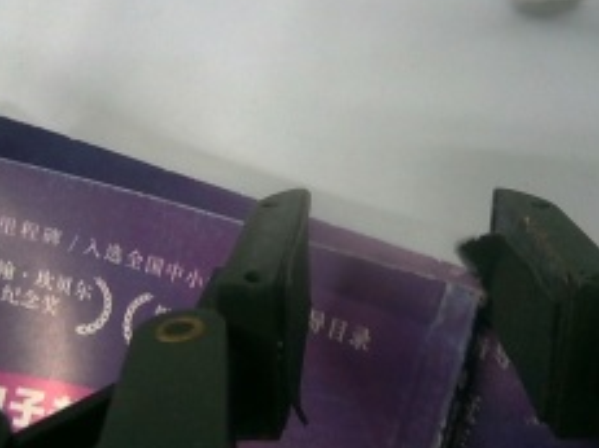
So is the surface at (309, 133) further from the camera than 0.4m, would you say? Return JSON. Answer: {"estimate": false}
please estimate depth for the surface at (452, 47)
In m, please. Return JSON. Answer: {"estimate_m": 0.131}
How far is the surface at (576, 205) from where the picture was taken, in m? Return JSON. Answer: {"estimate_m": 0.112}
